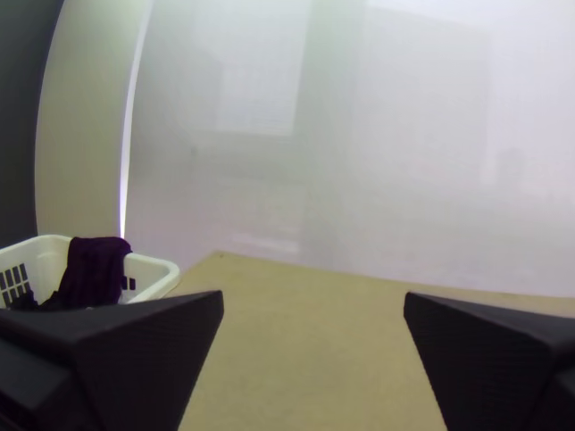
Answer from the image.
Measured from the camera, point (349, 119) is 0.62 meters away.
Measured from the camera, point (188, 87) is 0.69 meters away.
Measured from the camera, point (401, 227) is 0.64 meters away.
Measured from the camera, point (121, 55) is 0.71 meters away.
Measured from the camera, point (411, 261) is 0.65 meters away.
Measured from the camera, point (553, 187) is 0.53 meters away.
